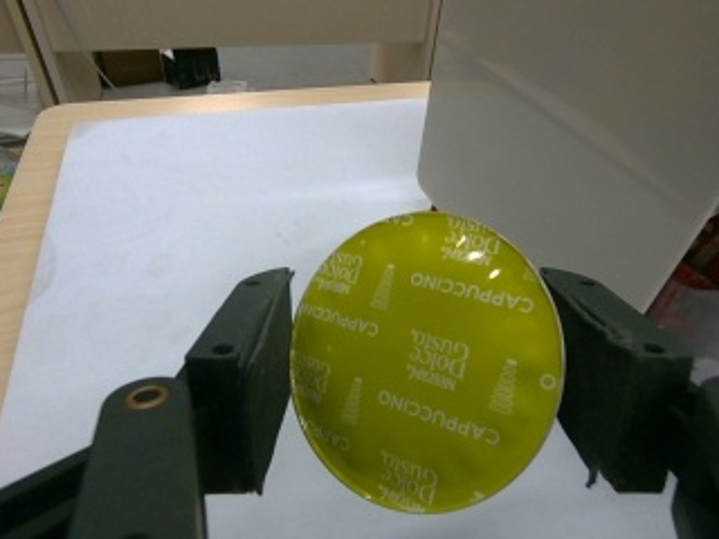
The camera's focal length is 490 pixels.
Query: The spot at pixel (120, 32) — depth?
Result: ~141.6 centimeters
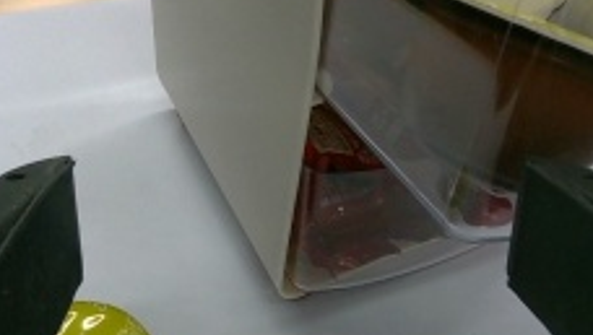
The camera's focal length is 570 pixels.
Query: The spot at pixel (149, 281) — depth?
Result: ~22.7 centimeters
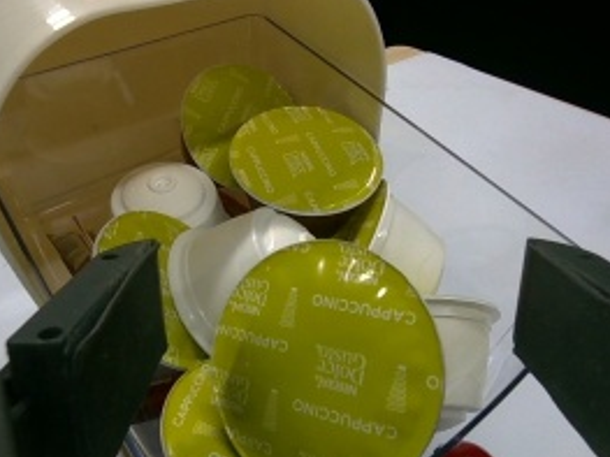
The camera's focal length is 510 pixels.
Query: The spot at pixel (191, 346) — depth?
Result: ~14.1 centimeters
